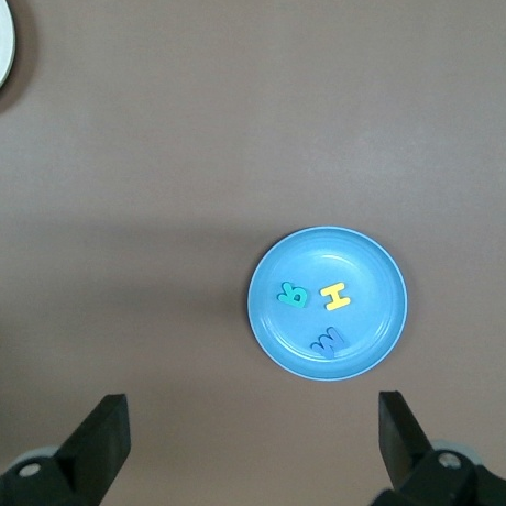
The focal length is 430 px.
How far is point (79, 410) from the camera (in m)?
0.59
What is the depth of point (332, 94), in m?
0.52
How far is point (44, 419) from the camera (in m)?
0.59
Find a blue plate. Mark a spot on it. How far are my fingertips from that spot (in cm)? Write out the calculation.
Where the fingertips would meet: at (254, 398), depth ≈ 16.4 cm
Blue plate: at (328, 296), depth ≈ 54.6 cm
Ahead = object depth - fingertip depth = 54.6 - 16.4 = 38.2 cm
Right of the fingertips ≈ 6.9 cm
Down from the fingertips ≈ 0.8 cm
Straight-line distance = √(ahead² + right² + down²) = √(38.2² + 6.9² + 0.8²) = 38.8 cm
